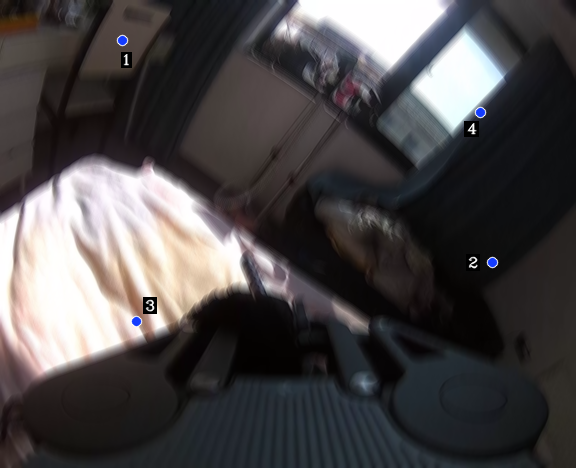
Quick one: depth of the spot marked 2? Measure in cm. I'd estimate 157.2cm.
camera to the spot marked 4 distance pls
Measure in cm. About 109.1cm from the camera.
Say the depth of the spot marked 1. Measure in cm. Estimated at 65.6cm.
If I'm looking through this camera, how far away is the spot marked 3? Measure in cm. 29.8cm, roughly.
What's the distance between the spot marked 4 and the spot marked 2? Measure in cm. I get 110.1cm.
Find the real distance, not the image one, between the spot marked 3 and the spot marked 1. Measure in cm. I get 101.6cm.
